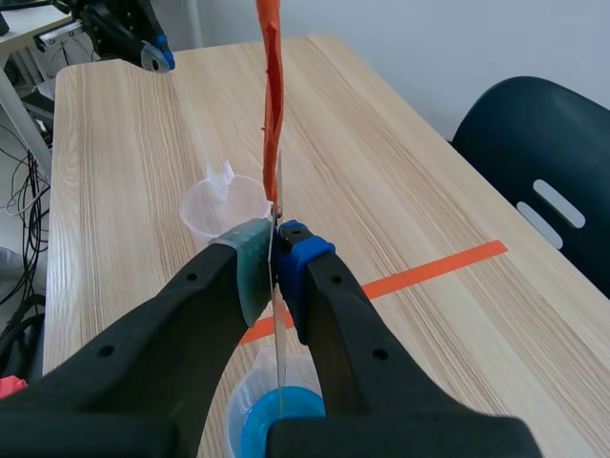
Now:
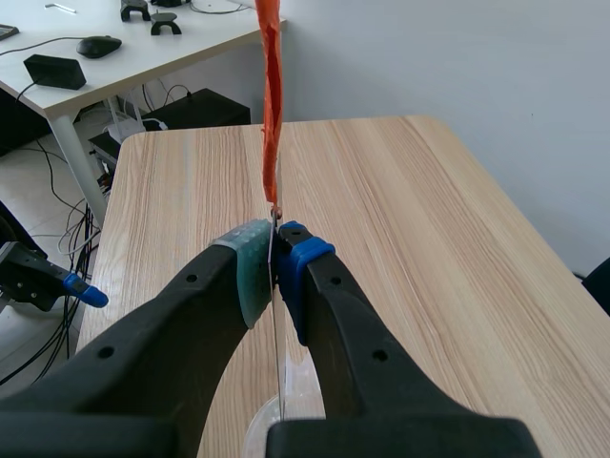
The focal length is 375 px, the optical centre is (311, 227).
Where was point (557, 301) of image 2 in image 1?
[418, 146]
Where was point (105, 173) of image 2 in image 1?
[42, 131]
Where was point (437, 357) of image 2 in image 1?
[328, 185]
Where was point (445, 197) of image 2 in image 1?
[338, 90]
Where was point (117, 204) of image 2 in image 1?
[63, 118]
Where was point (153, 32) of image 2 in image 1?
out of view
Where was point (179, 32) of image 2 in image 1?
out of view
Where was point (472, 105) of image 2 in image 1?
[367, 29]
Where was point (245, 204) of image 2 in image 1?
[174, 108]
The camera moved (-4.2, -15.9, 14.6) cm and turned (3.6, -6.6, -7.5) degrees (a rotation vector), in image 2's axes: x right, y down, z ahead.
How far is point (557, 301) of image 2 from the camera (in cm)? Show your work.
In image 1: (418, 146)
Lens distortion: small
Without the rotation = (418, 146) rotated by (-3.6, 6.6, 7.5) degrees = (474, 185)
Parallax in y = 185 - 301 = -116 px
Pixels from centre = 185 - 227 = -42 px
Depth = (focal length · move down - pixels from centre · move ahead) / parallax = (375 · (-15.9) - (-42) · 14.6) / (-116) = (-5962.5 - (-613.2)) / (-116) = -5349.3 / (-116) = 46.1 cm
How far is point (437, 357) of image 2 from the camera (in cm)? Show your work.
In image 1: (328, 185)
Lens distortion: small
Without the rotation = (328, 185) rotated by (-3.6, 6.6, 7.5) degrees = (375, 214)
Parallax in y = 214 - 357 = -143 px
Pixels from centre = 214 - 227 = -13 px
Depth = (focal length · move down - pixels from centre · move ahead) / parallax = (375 · (-15.9) - (-13) · 14.6) / (-143) = (-5962.5 - (-189.8)) / (-143) = -5772.7 / (-143) = 40.4 cm
